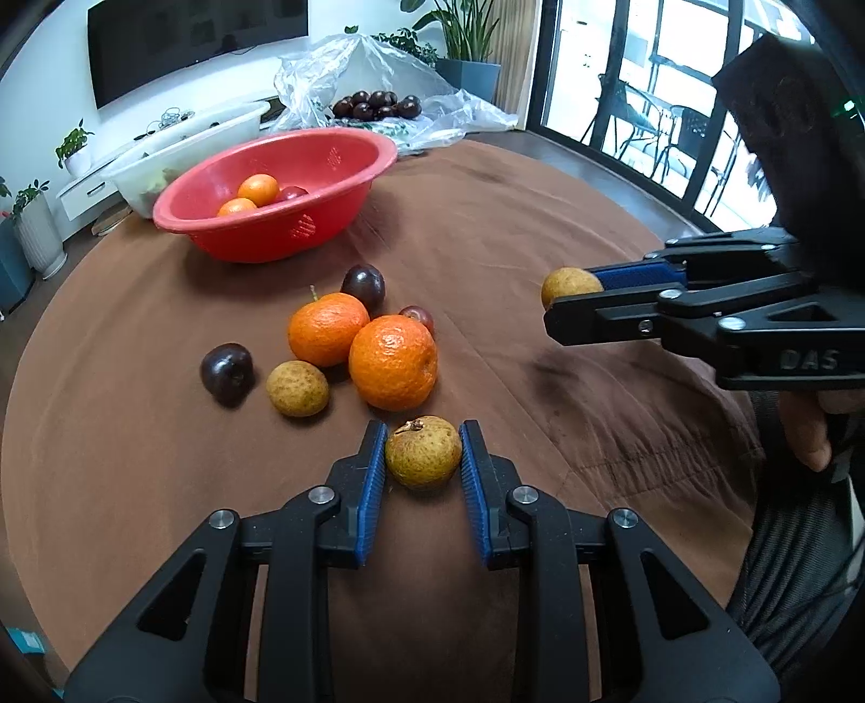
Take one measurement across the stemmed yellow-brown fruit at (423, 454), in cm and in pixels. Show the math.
Real size ≈ 2.5 cm
Edge pixels: (415, 418), (432, 488)
Apparent size = √((432 - 415)² + (488 - 418)²) = 72 px
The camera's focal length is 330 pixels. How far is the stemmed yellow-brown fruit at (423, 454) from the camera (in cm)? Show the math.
Depth = focal length · real size / apparent size = 330 · 2.5 / 72 = 11.5 cm
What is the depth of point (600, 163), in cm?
187.6
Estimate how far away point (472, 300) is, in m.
0.197
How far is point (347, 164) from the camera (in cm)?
26.9
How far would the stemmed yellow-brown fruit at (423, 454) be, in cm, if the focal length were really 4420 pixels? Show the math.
Depth = focal length · real size / apparent size = 4420 · 2.5 / 72 = 153.5 cm
